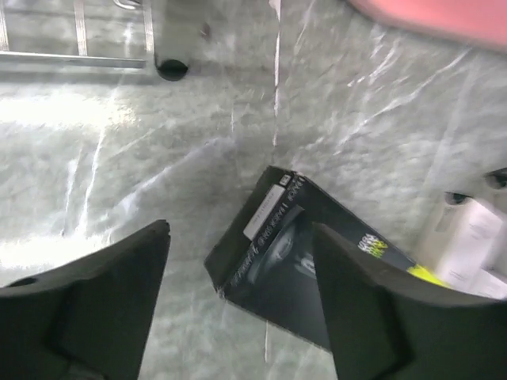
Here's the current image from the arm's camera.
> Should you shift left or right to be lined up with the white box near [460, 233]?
Should be right.
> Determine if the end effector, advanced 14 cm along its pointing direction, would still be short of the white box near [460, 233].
No
